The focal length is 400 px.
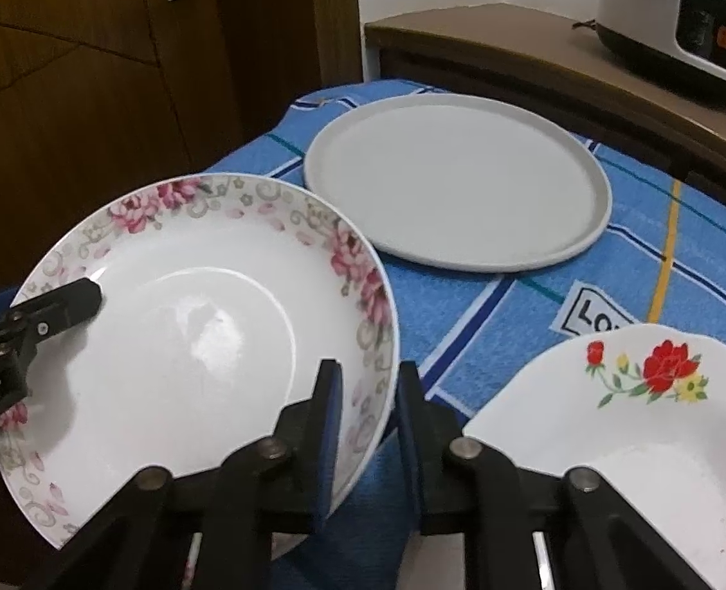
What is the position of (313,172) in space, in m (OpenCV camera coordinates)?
(-0.030, -0.074, 0.228)

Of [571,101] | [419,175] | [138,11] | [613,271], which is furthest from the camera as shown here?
[138,11]

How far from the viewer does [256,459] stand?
2.90 inches

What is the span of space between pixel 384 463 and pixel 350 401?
0.083 ft

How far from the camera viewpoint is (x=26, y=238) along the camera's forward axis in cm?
36.6

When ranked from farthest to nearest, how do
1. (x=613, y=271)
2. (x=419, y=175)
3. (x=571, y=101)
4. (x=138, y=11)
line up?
(x=138, y=11) → (x=571, y=101) → (x=419, y=175) → (x=613, y=271)

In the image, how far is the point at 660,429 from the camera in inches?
4.47

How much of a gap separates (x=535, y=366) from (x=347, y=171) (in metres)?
0.17

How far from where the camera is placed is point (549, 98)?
30.4 centimetres

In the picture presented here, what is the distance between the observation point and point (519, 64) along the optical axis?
0.30m

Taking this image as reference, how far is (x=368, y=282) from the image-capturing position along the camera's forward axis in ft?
0.46

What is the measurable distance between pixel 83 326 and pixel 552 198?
0.863ft

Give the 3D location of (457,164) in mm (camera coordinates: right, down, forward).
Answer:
(62, -84, 241)

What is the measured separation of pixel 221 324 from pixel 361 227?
0.292 feet

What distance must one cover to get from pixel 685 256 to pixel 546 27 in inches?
15.89

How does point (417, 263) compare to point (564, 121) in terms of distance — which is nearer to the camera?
point (417, 263)

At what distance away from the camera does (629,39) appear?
261mm

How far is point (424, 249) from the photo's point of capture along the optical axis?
0.19m

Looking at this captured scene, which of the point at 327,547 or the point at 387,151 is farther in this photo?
the point at 387,151

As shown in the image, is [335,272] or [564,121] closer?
[335,272]

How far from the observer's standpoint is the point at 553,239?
192mm

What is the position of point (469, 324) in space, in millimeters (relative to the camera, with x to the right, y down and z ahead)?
(45, 13, 161)

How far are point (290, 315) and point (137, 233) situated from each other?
91 millimetres
